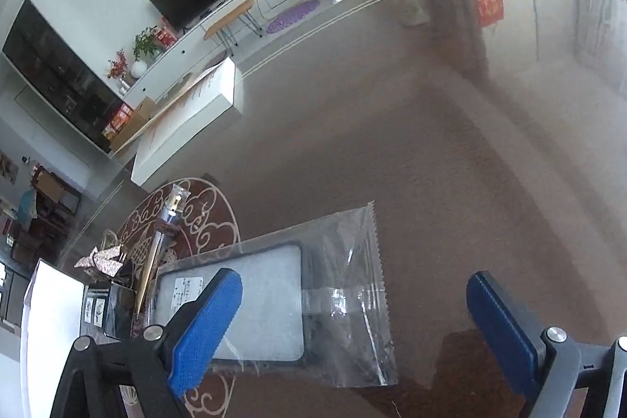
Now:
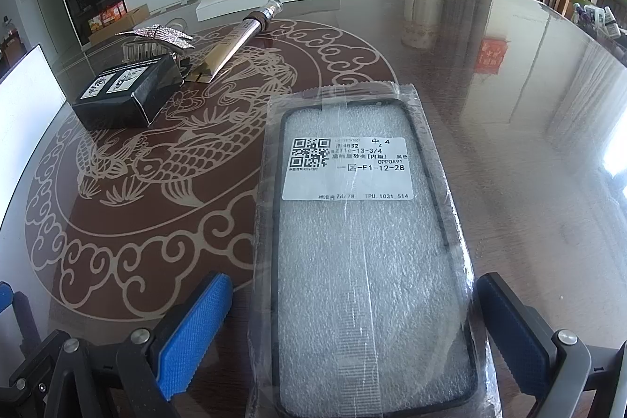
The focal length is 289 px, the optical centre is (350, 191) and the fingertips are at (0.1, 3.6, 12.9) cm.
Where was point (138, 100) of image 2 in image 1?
[110, 333]
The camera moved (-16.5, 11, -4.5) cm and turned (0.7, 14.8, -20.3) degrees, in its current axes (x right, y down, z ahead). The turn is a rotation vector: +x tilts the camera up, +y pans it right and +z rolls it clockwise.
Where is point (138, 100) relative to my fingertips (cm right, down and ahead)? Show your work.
In image 1: (110, 333)
Lens distortion: too large to triangulate
Estimated depth ≈ 16.1 cm
Right of the camera ≈ -15.6 cm
Down from the camera ≈ -6.7 cm
From the fingertips = (right, down, depth) - fingertips = (-15.6, -6.7, 16.1) - (0.1, 3.6, 12.9) = (-15.7, -10.3, 3.2) cm
If I closed now, would that point be between the fingertips? no
